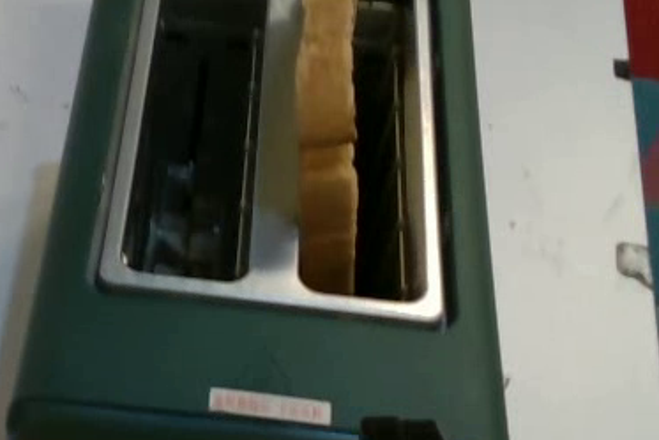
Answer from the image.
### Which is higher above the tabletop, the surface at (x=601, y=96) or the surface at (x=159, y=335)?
It's the surface at (x=159, y=335).

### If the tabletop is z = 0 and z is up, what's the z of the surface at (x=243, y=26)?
It's 13.6 centimetres up.

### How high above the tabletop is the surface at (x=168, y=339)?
It's 15.9 centimetres up.

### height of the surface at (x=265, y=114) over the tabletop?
It's 15.9 centimetres up.

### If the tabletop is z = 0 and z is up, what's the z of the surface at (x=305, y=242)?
It's 15.5 centimetres up.

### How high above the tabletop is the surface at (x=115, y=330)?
It's 15.8 centimetres up.

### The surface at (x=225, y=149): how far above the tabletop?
Its height is 8.2 centimetres.

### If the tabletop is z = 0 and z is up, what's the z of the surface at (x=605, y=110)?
It's 0.0 centimetres up.

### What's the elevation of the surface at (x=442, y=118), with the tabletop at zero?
Its height is 15.8 centimetres.

